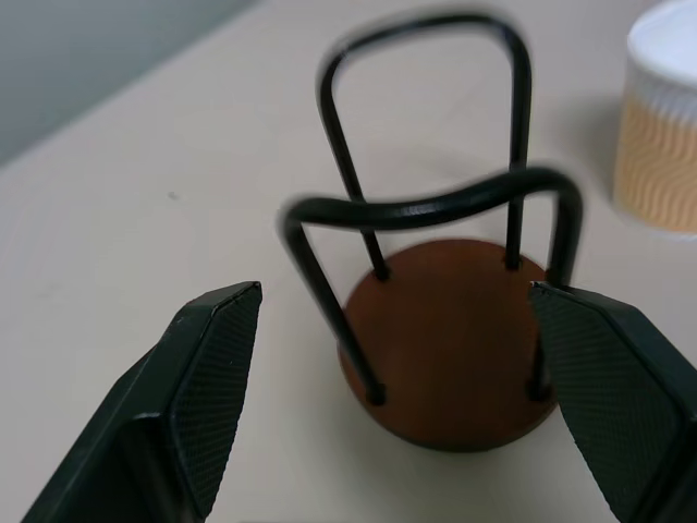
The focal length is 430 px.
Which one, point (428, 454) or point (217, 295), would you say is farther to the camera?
point (428, 454)

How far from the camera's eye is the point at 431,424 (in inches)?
6.76

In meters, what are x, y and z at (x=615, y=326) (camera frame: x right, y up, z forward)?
(0.045, -0.011, 0.072)

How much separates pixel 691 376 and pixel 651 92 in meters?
0.149

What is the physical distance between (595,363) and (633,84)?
153 mm

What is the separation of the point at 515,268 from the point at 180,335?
0.567 ft

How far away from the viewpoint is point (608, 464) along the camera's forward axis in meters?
0.072

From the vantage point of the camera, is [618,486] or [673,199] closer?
[618,486]

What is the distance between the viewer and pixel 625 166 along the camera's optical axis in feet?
0.642

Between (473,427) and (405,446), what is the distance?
29 mm

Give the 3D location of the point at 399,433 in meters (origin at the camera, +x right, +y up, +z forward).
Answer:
(0.020, -0.069, 0.174)

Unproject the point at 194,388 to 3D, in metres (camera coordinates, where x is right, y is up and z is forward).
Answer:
(-0.023, -0.019, 0.065)

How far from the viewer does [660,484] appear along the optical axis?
61mm

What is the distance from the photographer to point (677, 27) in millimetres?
182

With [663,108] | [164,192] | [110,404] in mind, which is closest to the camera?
[110,404]

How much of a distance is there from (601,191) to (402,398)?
0.158m

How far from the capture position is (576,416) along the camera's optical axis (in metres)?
0.082

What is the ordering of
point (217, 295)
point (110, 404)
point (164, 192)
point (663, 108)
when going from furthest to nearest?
point (164, 192)
point (663, 108)
point (217, 295)
point (110, 404)

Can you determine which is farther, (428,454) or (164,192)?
(164,192)

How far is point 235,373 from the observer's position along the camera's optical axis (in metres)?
0.084

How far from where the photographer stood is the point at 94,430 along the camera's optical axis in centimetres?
5.7

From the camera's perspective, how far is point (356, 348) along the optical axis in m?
0.160

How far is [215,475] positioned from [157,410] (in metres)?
0.023
